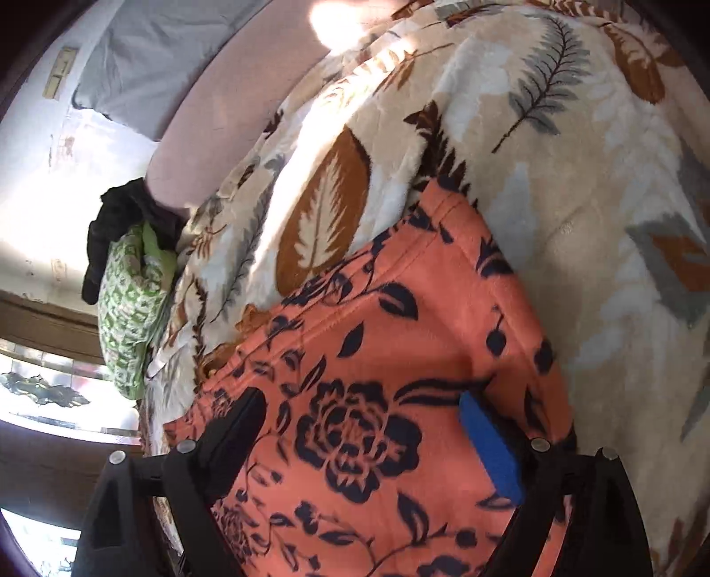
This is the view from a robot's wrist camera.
Depth reading at pixel (304, 148)? A rough figure will do. Reply in plain English. Somewhere near 0.28 m.
Tell which is farther away: pixel (328, 477) or pixel (563, 303). Reply in plain English. The more distant is pixel (328, 477).
Camera distance of pixel (467, 427)? A rough figure will do. Reply in plain English. Roughly 0.09 m from the viewpoint.
pixel (458, 360) vs pixel (224, 311), which is further away
Reply in plain English. pixel (224, 311)
What's the range from the camera to pixel (250, 355)? A rough figure will do. Reply in plain English. It's roughly 0.22 m from the lens.
Not the pixel distance, the real one: how far is pixel (250, 355) from pixel (224, 311)? A rough figure will do. Reply in plain English. My estimate is 0.13 m.
